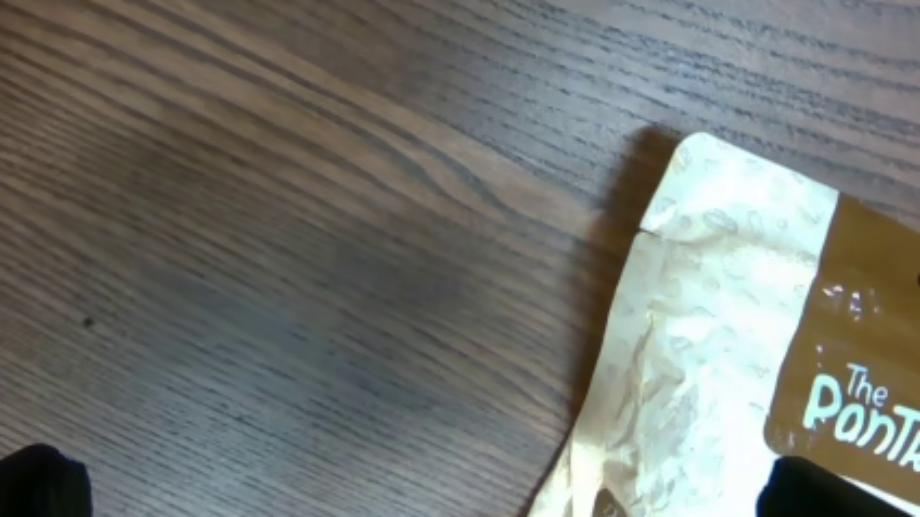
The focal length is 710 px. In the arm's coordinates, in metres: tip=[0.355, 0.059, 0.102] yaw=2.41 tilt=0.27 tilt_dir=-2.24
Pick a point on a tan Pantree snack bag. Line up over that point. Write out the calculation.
Tan Pantree snack bag: pixel (819, 337)
Spot straight below the gripper: (418, 283)
Gap right in the image ~ 0.099 m
Gap up in the image ~ -0.004 m
Image right, in the arm's axes = (cos(yaw), sin(yaw)) = (cos(2.41), sin(2.41)) = (-0.744, 0.668)
Image up, in the arm's axes = (-sin(yaw), cos(yaw)) = (-0.668, -0.744)
Move = gap right * image right + gap up * image up = 0.099 * (-0.744, 0.668) + (-0.004) * (-0.668, -0.744) = (-0.071, 0.069) m
New position = tip + move = (0.355, 0.059) + (-0.071, 0.069) = (0.284, 0.128) m
Distance to move = sqrt((-0.071)**2 + 0.069**2) = 0.099 m
Already lined up (within 0.02 m)? 0.099 >= 0.02, so no
